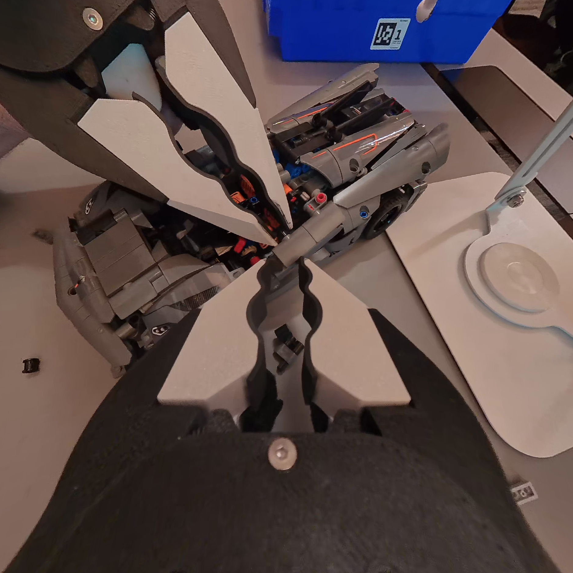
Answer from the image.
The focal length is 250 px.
The camera's distance to the grey beam near (312, 232) comes out to 148 millimetres.
Depth comparison of the surface at (355, 98) and the surface at (271, 54): the farther is the surface at (271, 54).
Between the surface at (199, 12) and the blue bin near (373, 23), the one that lies farther from the camera is the blue bin near (373, 23).
Measured from the camera, the farther of the surface at (534, 352) and the surface at (160, 154) is the surface at (534, 352).
Looking at the surface at (185, 91) and the surface at (78, 411), the one further back is the surface at (78, 411).
